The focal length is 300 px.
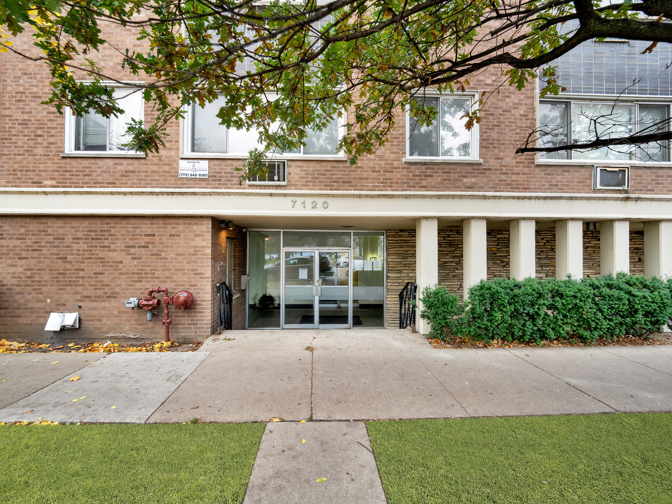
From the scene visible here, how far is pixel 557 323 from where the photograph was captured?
20.3ft

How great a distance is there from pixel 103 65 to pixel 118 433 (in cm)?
722

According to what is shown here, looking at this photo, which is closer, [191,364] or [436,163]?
[191,364]

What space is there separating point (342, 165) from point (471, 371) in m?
4.63

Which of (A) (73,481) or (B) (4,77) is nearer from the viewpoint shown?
(A) (73,481)

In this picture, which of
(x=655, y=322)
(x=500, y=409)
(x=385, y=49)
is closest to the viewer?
(x=500, y=409)

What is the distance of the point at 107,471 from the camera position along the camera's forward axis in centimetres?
244

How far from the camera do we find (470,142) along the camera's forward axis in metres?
7.07

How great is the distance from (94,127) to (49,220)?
2212 millimetres

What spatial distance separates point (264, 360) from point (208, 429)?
6.52 ft

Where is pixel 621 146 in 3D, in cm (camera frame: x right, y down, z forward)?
(696, -257, 769)

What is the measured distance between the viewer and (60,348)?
5.68 meters

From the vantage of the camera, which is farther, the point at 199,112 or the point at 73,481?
the point at 199,112

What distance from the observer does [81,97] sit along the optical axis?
343 centimetres

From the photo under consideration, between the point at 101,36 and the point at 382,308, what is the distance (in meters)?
9.28

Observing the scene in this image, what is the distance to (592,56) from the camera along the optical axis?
7458mm

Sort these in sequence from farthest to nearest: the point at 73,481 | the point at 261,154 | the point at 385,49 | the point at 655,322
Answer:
the point at 655,322, the point at 261,154, the point at 385,49, the point at 73,481

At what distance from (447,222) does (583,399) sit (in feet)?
14.5

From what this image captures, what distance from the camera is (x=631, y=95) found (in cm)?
764

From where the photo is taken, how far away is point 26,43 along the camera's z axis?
6.00 m

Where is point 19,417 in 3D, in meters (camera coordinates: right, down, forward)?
(-3.59, 1.88, 3.21)

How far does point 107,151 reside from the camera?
607 cm

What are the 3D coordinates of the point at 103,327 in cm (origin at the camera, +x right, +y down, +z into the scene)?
(-492, 160, 607)
